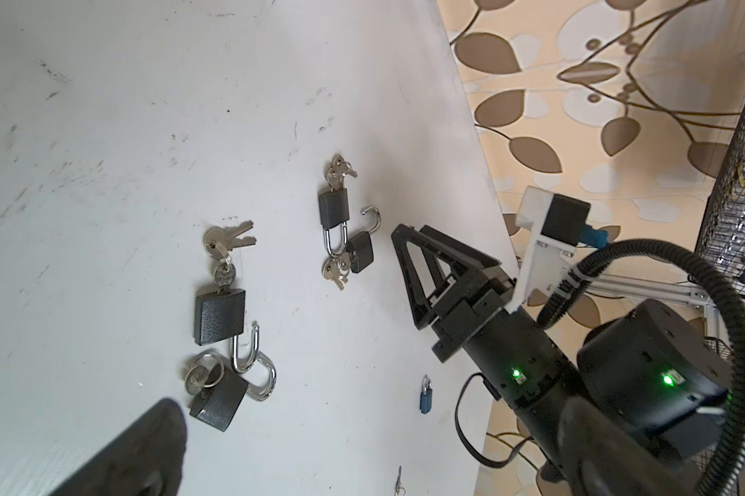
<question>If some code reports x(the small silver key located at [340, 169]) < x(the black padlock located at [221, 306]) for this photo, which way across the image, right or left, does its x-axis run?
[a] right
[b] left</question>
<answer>[b]</answer>
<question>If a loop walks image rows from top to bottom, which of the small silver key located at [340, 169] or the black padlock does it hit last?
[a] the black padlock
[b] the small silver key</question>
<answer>[a]</answer>
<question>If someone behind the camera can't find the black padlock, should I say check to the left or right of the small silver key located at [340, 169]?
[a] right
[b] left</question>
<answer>[b]</answer>
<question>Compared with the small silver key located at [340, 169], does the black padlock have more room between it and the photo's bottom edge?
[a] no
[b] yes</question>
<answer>[a]</answer>
